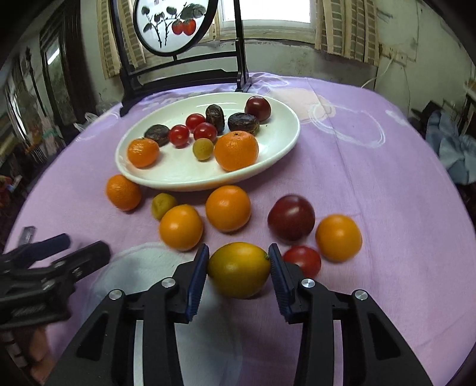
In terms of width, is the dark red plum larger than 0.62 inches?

Yes.

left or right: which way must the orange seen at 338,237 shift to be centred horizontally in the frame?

left

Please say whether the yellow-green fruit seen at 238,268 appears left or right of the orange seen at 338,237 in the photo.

left

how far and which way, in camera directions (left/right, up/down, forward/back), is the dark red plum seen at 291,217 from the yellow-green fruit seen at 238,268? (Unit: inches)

1.5 to the right, 1.1 up and 0.9 forward

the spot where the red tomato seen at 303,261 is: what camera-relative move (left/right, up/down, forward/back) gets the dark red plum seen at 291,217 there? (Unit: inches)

0.2 to the right, 1.2 down and 0.5 back

